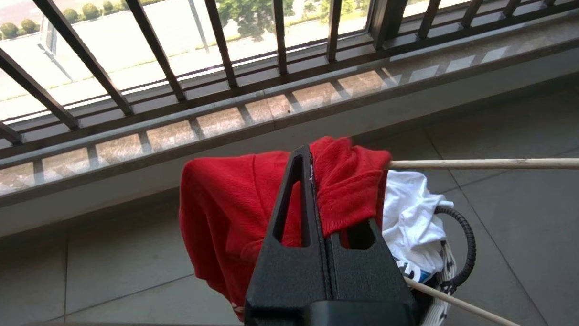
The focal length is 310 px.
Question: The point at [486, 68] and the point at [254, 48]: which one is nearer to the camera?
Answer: point at [254, 48]

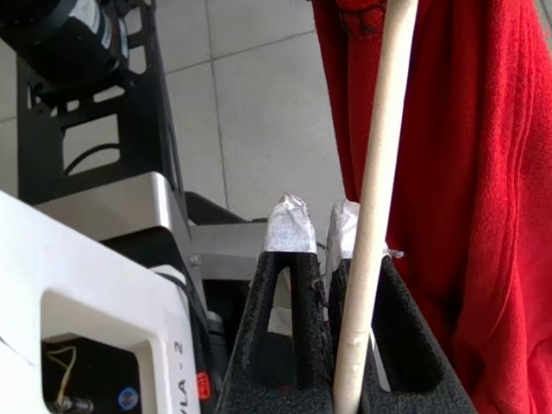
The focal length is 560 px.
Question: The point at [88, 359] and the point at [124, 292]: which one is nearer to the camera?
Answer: point at [124, 292]

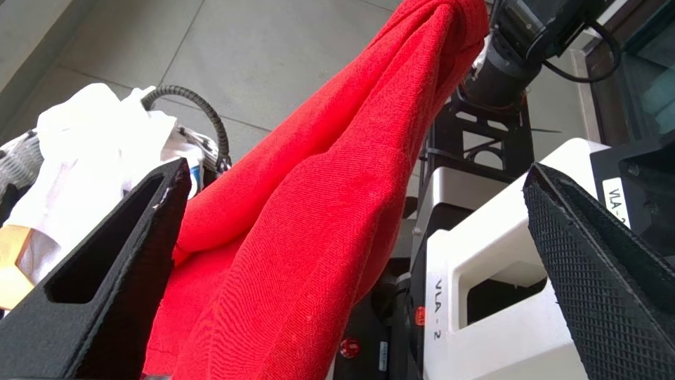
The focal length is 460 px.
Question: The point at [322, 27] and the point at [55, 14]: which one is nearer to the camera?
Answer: point at [55, 14]

